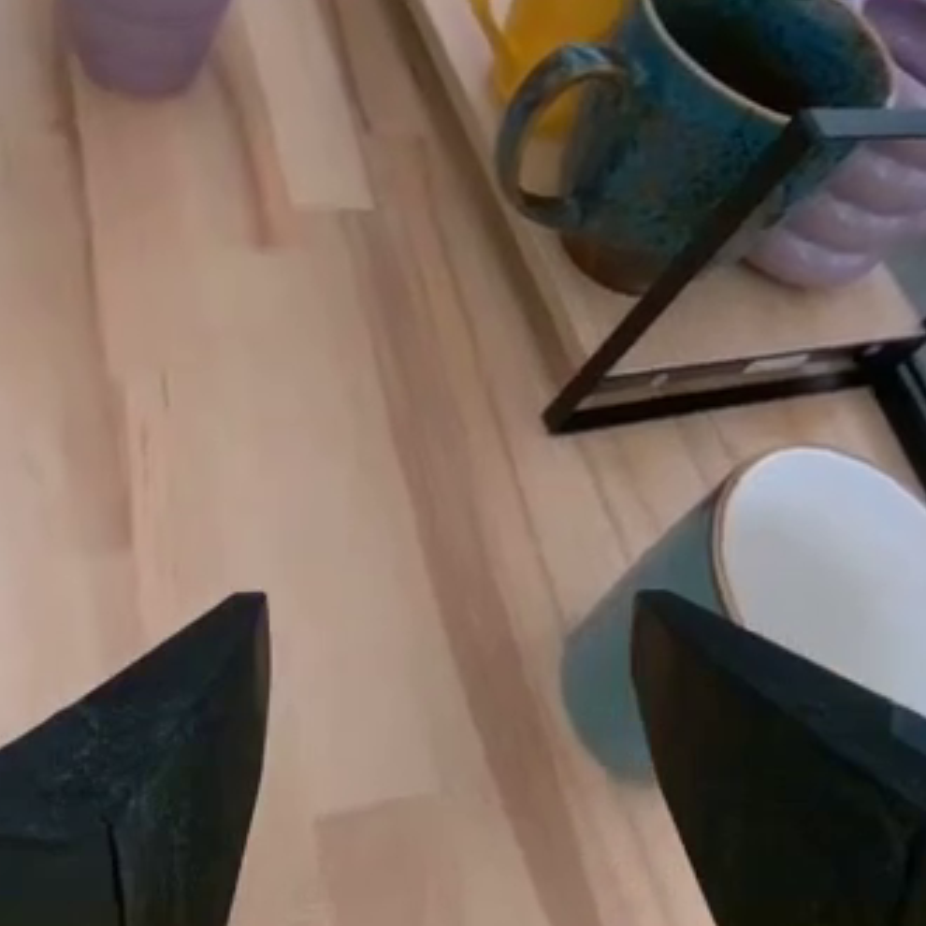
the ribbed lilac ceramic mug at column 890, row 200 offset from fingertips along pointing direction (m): 0.297
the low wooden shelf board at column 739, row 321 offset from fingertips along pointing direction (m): 0.314
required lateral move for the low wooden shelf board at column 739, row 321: right
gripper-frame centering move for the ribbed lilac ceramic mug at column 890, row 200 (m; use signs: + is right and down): (0.205, -0.028)
